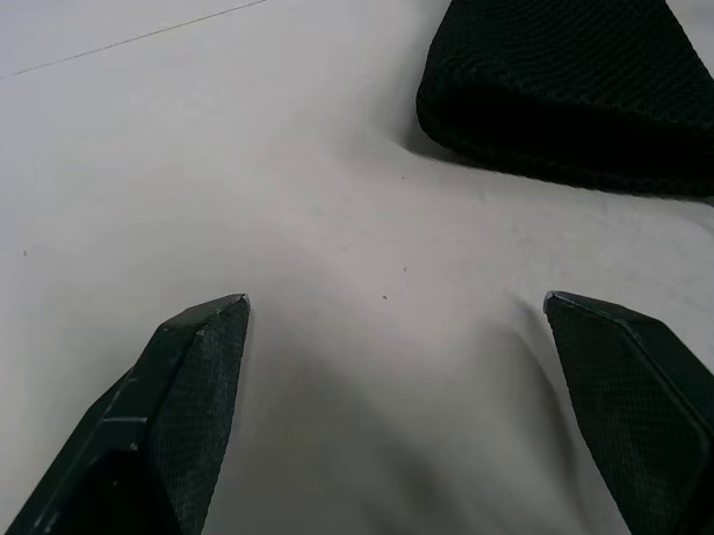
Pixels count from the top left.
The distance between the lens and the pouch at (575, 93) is 12.4 cm.
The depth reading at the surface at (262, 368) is 10.3 cm.
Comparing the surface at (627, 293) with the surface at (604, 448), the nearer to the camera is the surface at (604, 448).
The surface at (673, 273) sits 12.1 cm from the camera.
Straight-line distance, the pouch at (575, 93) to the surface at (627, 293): 5.6 cm.
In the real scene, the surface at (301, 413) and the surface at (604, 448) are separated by 5.8 cm, point to point.
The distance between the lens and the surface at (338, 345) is 10.7 cm.
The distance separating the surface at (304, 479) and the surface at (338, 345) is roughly 3.0 cm.
